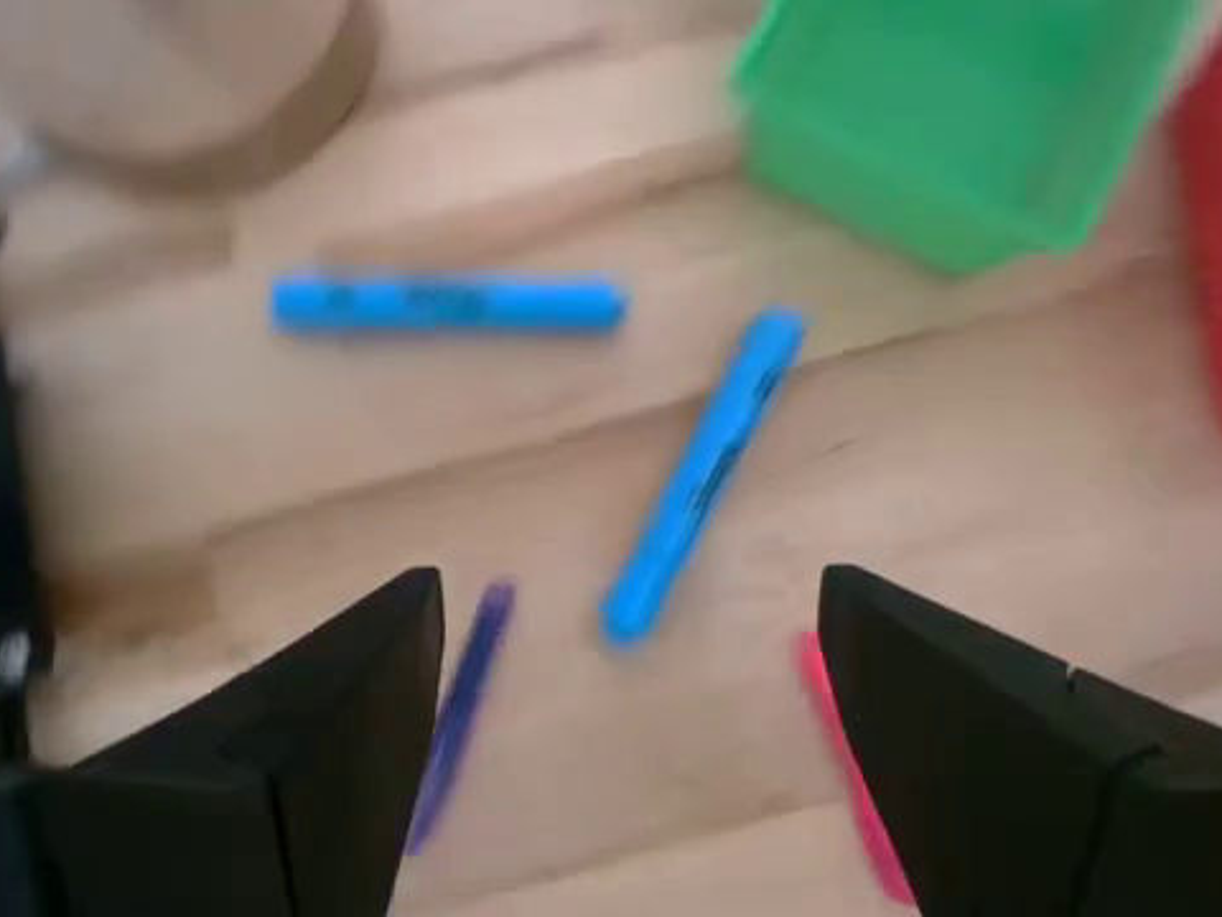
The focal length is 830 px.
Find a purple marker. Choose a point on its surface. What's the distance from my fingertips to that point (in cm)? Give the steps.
Where the fingertips would meet: at (640, 609), depth ≈ 11.0 cm
Purple marker: at (464, 676), depth ≈ 27.2 cm
Ahead = object depth - fingertip depth = 27.2 - 11.0 = 16.2 cm
Right of the fingertips ≈ -4.3 cm
Down from the fingertips ≈ 5.0 cm
Total distance = sqrt(ahead^2 + right^2 + down^2) = sqrt(16.2^2 + (-4.3)^2 + 5.0^2) = 17.5 cm
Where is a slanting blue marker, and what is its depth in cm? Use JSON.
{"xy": [698, 485], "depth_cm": 26.7}
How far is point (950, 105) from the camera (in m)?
0.305
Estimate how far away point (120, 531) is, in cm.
28.6
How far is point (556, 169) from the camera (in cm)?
30.6
